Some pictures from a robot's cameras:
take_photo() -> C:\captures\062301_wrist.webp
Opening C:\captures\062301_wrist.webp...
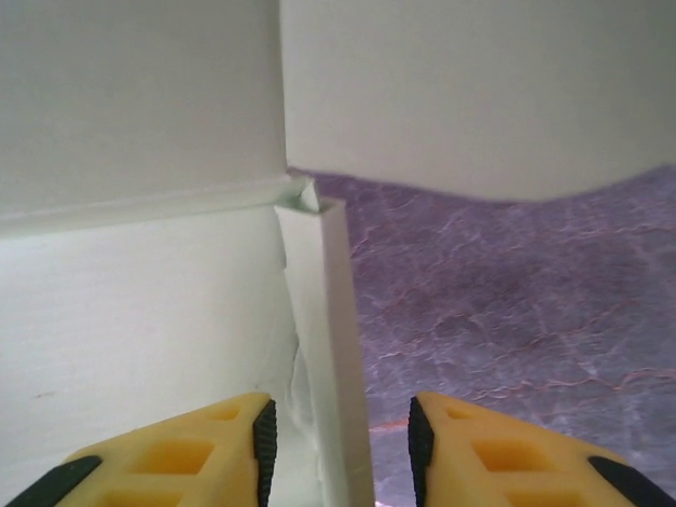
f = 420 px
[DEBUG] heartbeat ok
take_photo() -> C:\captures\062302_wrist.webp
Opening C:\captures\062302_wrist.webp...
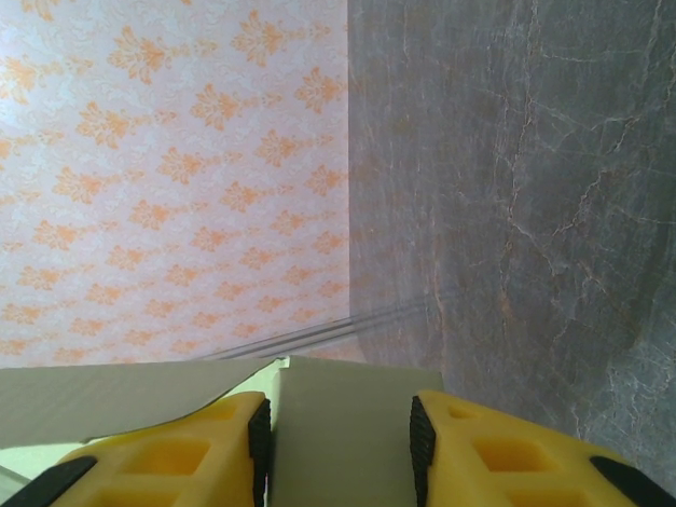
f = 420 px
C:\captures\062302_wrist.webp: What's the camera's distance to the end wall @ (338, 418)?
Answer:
92 mm
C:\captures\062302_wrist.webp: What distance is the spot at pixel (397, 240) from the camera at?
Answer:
467 mm
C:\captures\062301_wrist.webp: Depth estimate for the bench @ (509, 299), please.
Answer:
182 mm
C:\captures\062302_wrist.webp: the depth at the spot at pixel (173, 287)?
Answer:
709 mm
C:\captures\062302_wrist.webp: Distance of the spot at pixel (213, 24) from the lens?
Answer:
423 mm
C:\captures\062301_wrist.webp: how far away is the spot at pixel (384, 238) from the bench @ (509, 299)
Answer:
68 mm
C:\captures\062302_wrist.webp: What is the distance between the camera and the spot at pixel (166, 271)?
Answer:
677 mm
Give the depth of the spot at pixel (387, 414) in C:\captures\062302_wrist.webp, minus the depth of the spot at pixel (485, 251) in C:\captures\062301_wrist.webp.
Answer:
-96 mm
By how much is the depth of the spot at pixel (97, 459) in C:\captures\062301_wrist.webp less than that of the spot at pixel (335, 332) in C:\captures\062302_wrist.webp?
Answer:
871 mm
